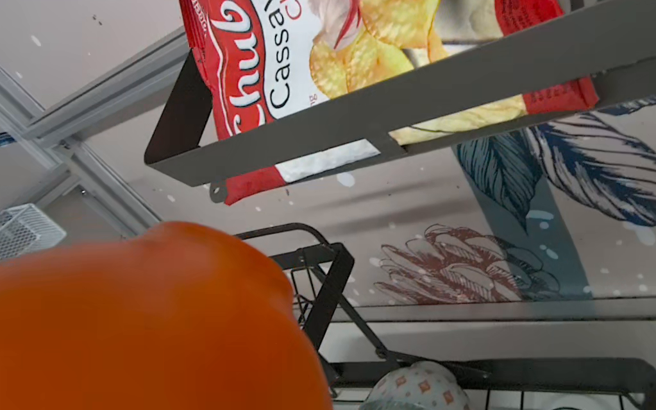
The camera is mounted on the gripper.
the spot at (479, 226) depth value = 49.2 cm
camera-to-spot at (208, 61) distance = 34.1 cm
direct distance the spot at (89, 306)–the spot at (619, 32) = 17.7 cm
